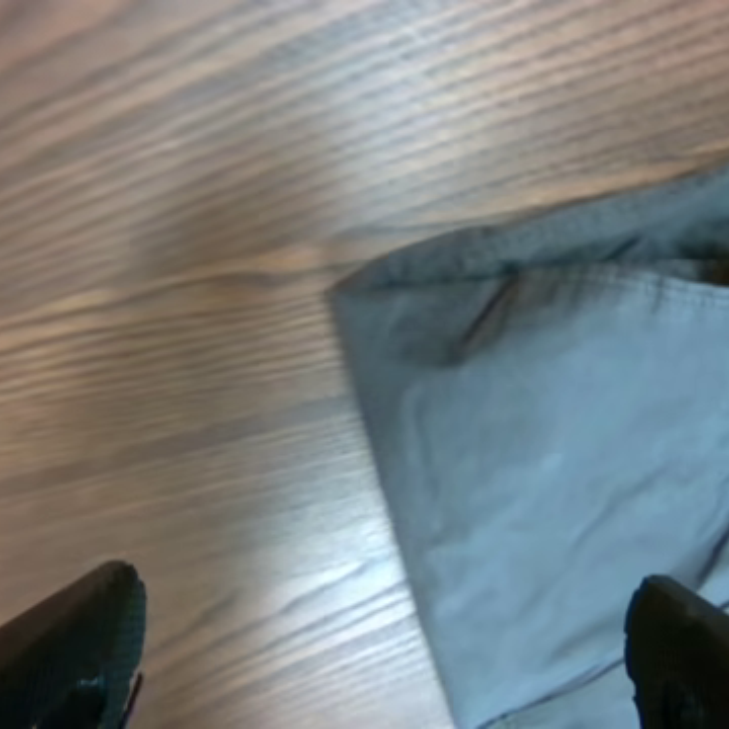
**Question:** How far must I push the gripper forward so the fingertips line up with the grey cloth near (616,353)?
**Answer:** 20.1 centimetres

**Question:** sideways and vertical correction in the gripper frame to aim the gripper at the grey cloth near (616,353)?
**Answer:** right: 10.3 centimetres / down: 5.4 centimetres

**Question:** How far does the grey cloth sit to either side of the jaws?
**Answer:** right: 10.3 centimetres

